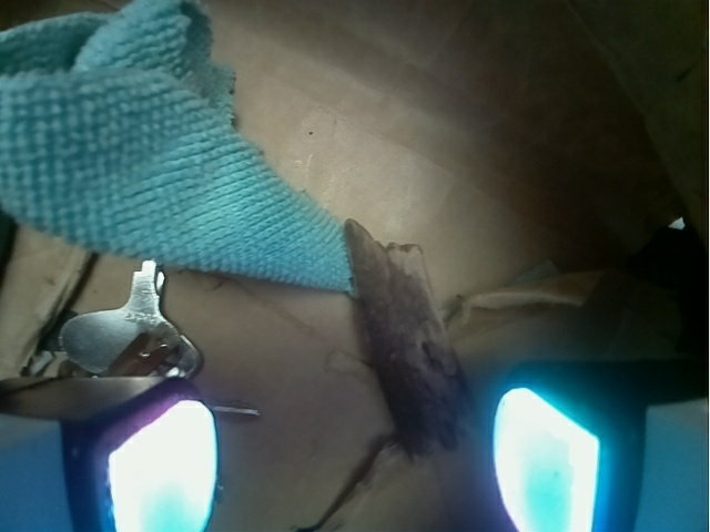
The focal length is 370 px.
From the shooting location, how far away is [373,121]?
102 millimetres

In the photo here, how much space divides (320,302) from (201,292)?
3.4cm

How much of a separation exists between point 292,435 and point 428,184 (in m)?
0.084

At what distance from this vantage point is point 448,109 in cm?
10.0

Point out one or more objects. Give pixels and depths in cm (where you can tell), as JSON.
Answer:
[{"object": "silver key", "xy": [121, 326], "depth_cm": 10.3}, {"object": "teal cloth", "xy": [144, 155]}, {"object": "wood chip", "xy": [405, 350], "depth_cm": 9.5}]

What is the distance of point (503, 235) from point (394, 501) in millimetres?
87

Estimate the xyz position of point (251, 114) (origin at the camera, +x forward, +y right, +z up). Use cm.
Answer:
(10.2, -2.4, 4.4)

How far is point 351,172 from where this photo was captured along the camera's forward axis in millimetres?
104

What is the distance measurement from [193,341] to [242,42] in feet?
0.284

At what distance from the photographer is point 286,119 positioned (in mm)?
102

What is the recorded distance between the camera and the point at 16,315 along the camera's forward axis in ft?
0.332

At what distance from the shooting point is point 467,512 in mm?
109

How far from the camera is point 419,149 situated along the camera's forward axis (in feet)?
0.337

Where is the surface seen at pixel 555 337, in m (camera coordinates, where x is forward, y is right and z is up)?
(0.102, 0.062, -0.019)

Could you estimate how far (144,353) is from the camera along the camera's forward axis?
0.339 ft
